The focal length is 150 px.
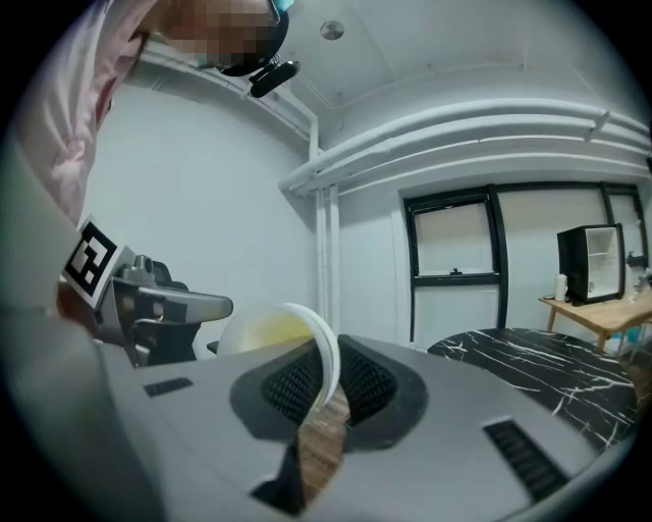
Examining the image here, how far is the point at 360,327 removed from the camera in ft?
5.08

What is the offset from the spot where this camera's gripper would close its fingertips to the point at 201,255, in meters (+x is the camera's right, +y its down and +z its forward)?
(-1.004, -0.087, 0.885)

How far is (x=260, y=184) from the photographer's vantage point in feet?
4.69

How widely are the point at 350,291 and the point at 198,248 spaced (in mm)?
1467

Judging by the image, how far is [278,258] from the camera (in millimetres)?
1561

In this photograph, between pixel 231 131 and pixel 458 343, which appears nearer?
pixel 458 343

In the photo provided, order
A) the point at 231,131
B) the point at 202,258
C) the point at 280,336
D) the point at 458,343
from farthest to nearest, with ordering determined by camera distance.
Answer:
1. the point at 231,131
2. the point at 202,258
3. the point at 458,343
4. the point at 280,336

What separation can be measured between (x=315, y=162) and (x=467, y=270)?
5.780ft

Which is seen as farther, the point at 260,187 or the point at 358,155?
the point at 260,187

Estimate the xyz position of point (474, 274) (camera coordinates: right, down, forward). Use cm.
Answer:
(133.9, 14.1, 113.1)

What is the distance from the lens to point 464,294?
1195 millimetres

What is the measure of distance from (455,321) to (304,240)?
1.90 m

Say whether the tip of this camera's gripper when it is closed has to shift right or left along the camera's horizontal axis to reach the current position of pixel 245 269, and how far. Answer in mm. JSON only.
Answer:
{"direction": "left", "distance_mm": 762}

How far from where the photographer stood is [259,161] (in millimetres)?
1416

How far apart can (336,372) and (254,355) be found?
0.05m

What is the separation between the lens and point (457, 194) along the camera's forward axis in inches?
47.55

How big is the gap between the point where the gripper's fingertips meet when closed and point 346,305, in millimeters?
1619

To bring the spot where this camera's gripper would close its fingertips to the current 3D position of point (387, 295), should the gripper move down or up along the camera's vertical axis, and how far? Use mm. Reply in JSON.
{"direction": "down", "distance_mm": 281}

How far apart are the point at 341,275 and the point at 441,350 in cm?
126.6

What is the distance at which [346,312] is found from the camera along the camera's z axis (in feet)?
5.41

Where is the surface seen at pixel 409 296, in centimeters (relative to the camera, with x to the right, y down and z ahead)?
(72.6, 34.0, 132.8)

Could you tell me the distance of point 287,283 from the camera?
1.62 m

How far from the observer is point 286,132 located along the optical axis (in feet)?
5.58

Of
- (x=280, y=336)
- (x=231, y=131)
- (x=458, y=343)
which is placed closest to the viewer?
(x=280, y=336)

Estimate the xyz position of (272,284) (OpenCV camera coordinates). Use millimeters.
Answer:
(-585, 253, 1474)

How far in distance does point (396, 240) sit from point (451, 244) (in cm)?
59.8

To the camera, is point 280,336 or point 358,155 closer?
point 280,336
